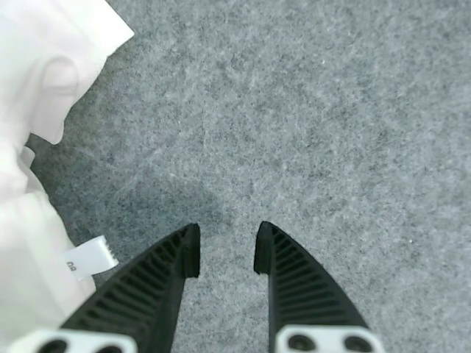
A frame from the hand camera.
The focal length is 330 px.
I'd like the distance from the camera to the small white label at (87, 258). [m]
Close to 0.130m.

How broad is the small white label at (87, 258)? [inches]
That'd be about 0.7in.

